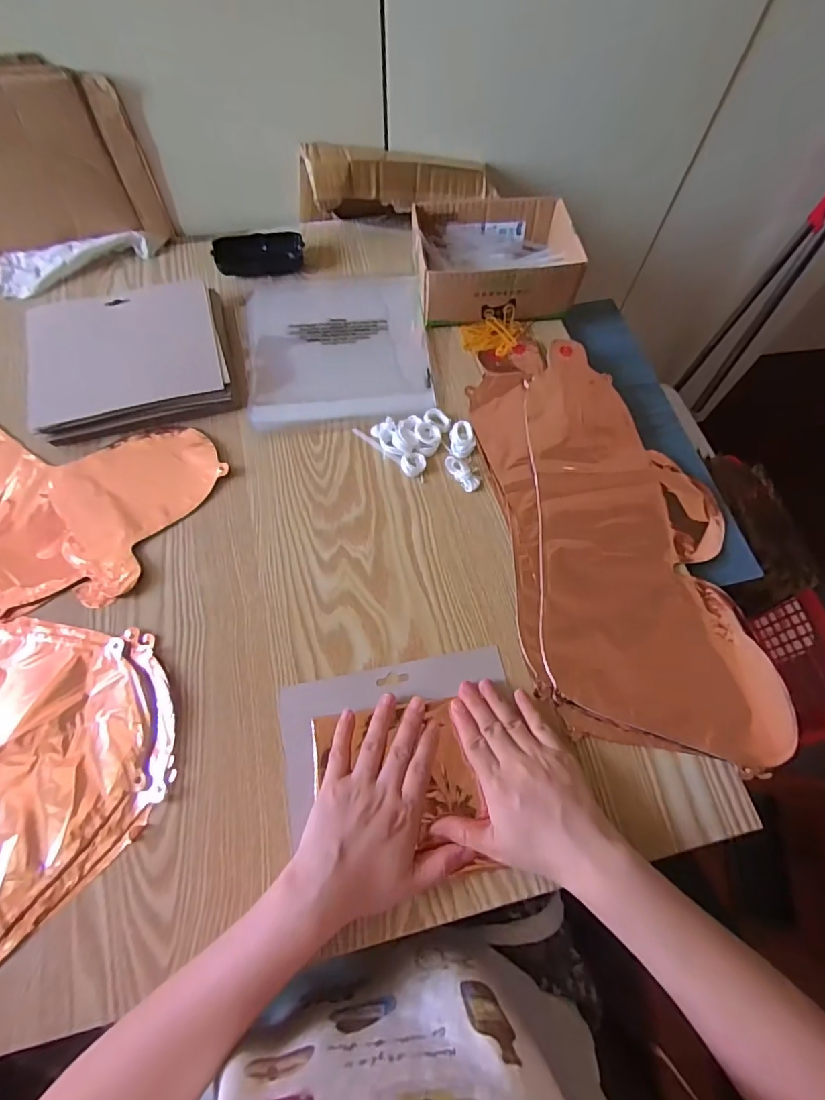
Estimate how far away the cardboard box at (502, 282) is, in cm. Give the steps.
Edges: (415, 260), (587, 260)
Actual size ~ 20.5 cm
Apparent size = 587 - 415 = 172 px
Focal length ~ 490 px
Depth = focal length * actual size / apparent size = 490 * 20.5 / 172 = 58.4 cm
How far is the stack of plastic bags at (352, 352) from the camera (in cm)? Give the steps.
Edges: (247, 349), (428, 349)
Actual size ~ 21.5 cm
Apparent size = 428 - 247 = 181 px
Depth = focal length * actual size / apparent size = 490 * 21.5 / 181 = 58.2 cm
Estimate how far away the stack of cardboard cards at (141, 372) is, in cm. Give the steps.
Edges: (26, 381), (226, 347)
Actual size ~ 22.3 cm
Apparent size = sqrt((226 - 26)**2 + (381 - 347)**2) = 203 px
Depth = focal length * actual size / apparent size = 490 * 22.3 / 203 = 53.8 cm
